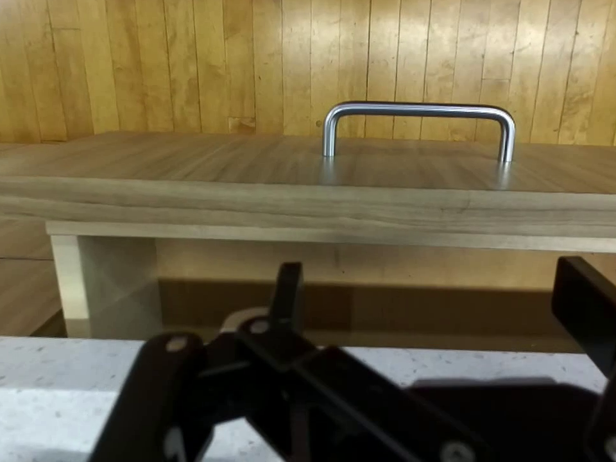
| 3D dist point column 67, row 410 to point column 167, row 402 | 11.9 centimeters |
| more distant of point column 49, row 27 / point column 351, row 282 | point column 49, row 27 |
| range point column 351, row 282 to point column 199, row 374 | 21.8 centimeters |
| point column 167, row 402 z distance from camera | 9.2 centimeters |
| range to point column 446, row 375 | 19.2 centimeters |
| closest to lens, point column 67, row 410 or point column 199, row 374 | point column 199, row 374 |
